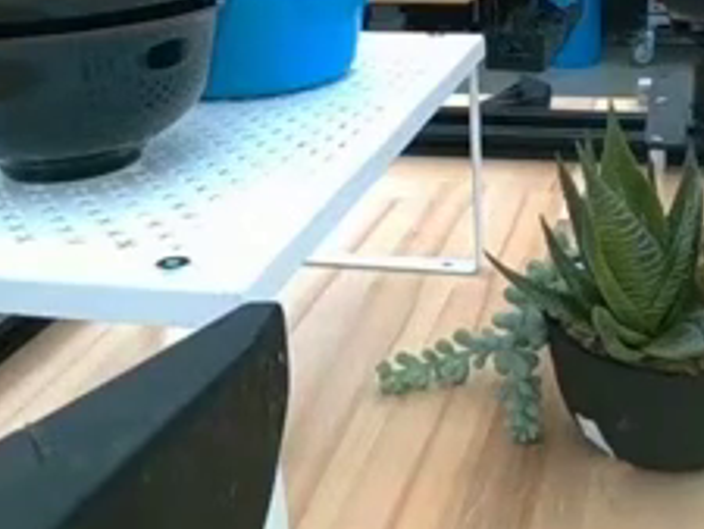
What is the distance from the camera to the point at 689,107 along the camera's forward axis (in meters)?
0.746

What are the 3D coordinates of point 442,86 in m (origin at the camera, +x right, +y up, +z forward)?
(0.043, 0.083, 0.463)

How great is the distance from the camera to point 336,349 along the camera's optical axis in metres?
0.528

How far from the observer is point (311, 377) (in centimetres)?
50.4

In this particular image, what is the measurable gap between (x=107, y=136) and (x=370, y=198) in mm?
400

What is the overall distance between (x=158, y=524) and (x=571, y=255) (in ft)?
1.152

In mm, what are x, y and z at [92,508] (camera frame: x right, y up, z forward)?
(-16, -15, 69)

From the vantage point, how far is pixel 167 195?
0.337m

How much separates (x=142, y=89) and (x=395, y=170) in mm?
462

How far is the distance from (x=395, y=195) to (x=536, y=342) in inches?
12.88

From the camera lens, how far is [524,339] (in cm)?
43.0

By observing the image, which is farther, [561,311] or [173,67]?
[561,311]

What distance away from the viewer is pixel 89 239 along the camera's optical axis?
1.007ft

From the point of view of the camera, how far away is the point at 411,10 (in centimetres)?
225.2

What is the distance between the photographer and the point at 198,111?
0.435 meters

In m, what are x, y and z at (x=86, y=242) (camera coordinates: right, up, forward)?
(-0.075, 0.007, 0.305)

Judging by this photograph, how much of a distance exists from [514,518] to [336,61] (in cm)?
21.8

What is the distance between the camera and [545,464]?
16.64 inches

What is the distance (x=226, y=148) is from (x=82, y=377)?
0.702 feet
